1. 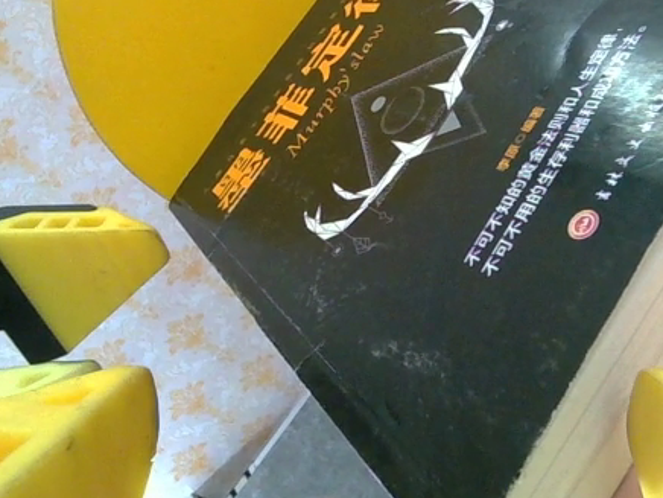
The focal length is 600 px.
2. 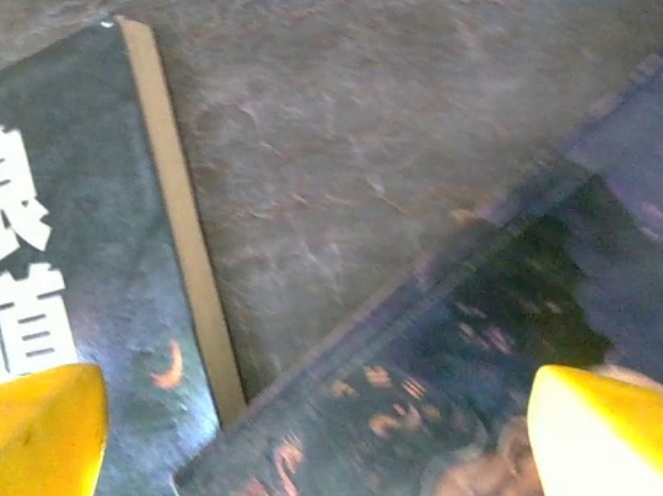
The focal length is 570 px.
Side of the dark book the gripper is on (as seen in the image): right
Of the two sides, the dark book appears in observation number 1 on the right.
